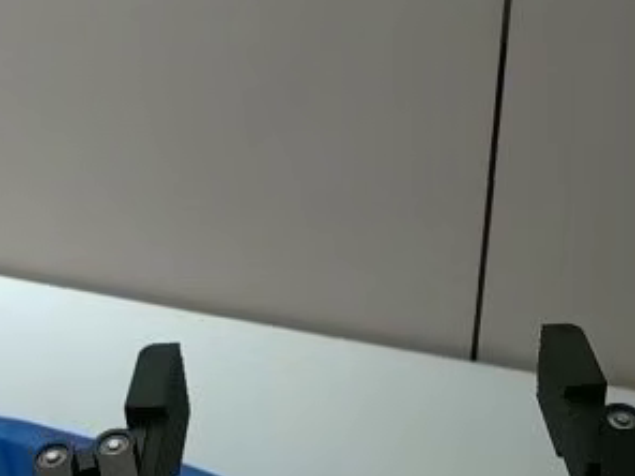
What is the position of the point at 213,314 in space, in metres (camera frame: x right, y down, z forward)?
(-0.078, 0.056, 0.649)

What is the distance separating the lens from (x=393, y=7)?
0.493 metres

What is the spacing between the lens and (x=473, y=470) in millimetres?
510

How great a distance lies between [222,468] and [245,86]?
23.6cm

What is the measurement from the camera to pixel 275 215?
592mm

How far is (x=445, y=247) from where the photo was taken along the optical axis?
56.8 cm

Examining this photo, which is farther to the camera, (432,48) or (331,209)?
(331,209)

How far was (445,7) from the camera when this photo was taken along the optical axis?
48.4cm

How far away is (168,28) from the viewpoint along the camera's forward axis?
1.777 feet

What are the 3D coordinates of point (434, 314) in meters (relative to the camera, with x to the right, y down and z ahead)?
(0.082, 0.052, 0.598)

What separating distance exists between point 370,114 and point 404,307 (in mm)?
147

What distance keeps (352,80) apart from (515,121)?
104 millimetres

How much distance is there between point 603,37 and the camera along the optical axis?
0.464 meters

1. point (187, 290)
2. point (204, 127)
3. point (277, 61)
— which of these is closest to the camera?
point (277, 61)

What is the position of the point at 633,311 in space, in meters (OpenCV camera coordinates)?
(0.204, 0.047, 0.548)

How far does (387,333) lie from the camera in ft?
2.025

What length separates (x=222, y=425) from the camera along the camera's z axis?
0.539 meters

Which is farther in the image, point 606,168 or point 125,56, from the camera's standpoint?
point 125,56

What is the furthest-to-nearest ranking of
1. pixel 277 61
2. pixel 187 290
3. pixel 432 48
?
1. pixel 187 290
2. pixel 277 61
3. pixel 432 48

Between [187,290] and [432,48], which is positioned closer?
[432,48]

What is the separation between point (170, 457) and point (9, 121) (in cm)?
50.4

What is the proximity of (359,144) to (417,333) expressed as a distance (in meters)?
0.150

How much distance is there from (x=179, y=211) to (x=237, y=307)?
3.40 inches
